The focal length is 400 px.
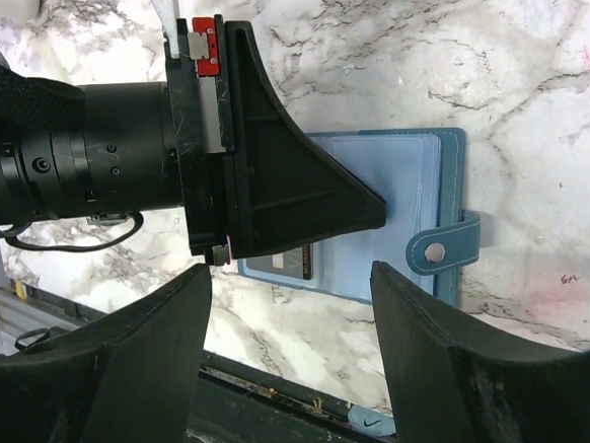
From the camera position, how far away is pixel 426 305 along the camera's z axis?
0.320ft

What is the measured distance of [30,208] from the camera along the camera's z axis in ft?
0.522

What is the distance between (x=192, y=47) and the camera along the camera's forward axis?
14.2 centimetres

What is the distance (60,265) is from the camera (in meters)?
0.485

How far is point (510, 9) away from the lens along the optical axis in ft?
0.576

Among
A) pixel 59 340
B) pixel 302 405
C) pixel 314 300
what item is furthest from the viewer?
pixel 302 405

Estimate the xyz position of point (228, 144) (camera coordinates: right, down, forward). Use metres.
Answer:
(-0.026, -0.030, 0.157)

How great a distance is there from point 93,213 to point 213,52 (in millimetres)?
85

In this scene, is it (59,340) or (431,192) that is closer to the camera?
(59,340)

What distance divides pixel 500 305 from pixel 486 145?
0.270 feet

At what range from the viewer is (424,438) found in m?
0.085

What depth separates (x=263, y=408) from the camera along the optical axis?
325mm

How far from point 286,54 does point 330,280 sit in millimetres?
144

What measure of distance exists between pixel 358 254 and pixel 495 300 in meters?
0.076

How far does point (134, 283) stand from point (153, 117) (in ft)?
0.914

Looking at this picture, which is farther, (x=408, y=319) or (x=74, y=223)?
(x=74, y=223)

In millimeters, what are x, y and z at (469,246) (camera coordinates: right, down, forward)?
(82, 12, 184)

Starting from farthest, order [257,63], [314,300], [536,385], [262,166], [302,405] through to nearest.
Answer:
1. [302,405]
2. [314,300]
3. [262,166]
4. [257,63]
5. [536,385]

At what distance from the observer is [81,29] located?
37.0 cm

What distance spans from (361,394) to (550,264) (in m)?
0.146

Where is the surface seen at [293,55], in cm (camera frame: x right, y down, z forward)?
(-0.1, -10.3, 24.5)

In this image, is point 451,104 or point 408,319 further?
point 451,104

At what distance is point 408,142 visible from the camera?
204 mm
